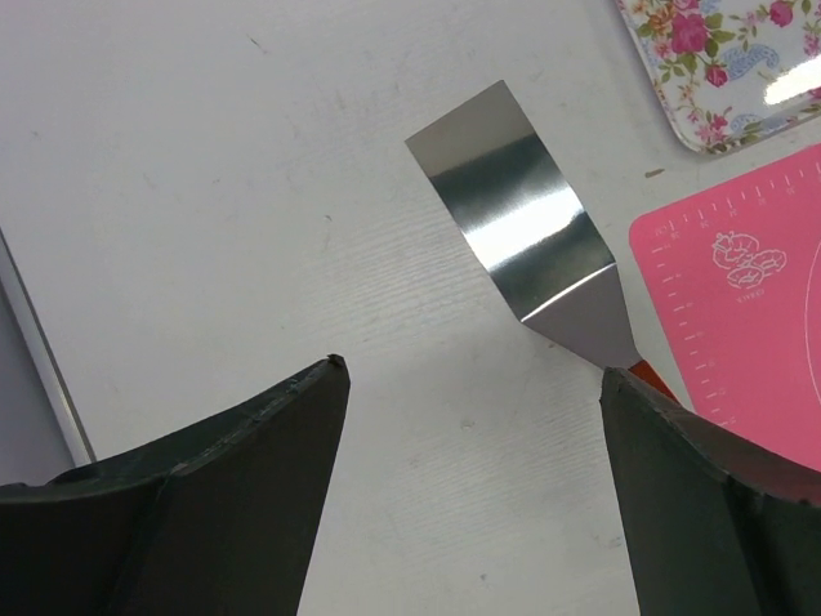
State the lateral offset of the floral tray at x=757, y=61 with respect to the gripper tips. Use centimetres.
Measured left/right from the fingertips, the floral tray sits 16.4 cm to the right.

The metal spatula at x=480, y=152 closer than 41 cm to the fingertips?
Yes.

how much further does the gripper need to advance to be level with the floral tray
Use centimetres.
For the fingertips to be even with the floral tray, the arm must advance 25.2 cm.

